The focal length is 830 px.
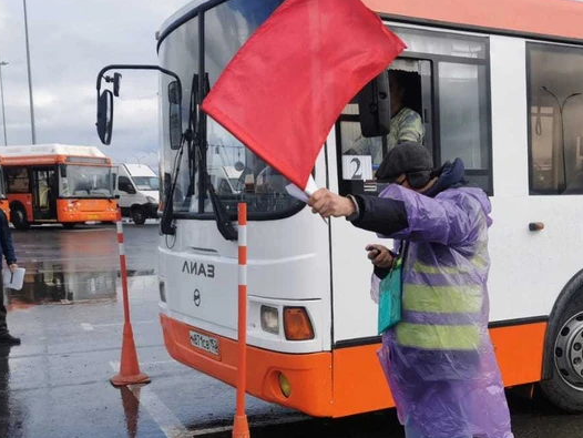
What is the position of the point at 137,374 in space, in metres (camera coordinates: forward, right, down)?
(7.45, -1.35, 1.37)

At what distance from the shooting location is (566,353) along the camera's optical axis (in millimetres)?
5636

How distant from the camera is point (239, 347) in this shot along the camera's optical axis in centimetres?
419

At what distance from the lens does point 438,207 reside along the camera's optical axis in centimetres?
314

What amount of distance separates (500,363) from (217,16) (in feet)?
9.27

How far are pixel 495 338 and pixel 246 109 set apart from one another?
2.73m

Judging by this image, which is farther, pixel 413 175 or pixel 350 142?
pixel 350 142

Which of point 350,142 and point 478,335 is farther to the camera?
point 350,142

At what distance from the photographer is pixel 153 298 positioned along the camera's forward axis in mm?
13397

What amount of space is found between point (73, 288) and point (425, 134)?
1085cm

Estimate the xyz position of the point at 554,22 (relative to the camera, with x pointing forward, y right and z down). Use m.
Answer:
(5.53, 1.76, -1.31)

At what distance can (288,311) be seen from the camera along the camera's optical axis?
15.3ft

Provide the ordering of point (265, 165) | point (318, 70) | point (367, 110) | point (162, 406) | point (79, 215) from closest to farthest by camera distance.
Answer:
point (318, 70)
point (367, 110)
point (265, 165)
point (162, 406)
point (79, 215)

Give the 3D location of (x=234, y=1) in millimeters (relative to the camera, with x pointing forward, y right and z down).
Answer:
(5185, -333, -1301)

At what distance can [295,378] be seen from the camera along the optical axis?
467 cm

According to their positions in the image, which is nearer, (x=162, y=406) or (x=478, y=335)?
(x=478, y=335)

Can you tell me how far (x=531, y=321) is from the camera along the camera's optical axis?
17.6 ft

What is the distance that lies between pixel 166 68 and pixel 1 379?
3588 mm

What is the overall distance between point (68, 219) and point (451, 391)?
32258 mm

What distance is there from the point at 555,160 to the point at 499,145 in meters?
0.50

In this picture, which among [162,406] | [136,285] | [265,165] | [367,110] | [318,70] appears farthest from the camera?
[136,285]

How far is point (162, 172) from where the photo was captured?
6.23m

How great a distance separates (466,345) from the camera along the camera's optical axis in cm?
330
